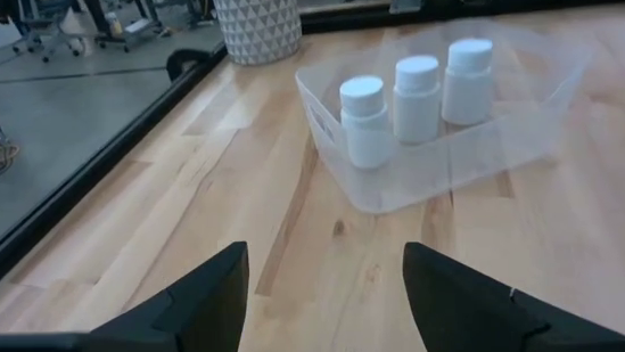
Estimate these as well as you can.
how far left or right do the fingers have to go to be in line with the bottle at pixel (418, 97)
(Unit: meters)
Right 0.098 m
What lateral correction lines the TCP up with the white cap at pixel (470, 51) in meters?
Right 0.144 m
How much does the wrist need to advance for the fingertips to be even with the bottle at pixel (418, 97) in meters?
0.234 m
How far past the fingertips, in the pointing direction, is the white cap at pixel (470, 51) in meters?
0.248 m
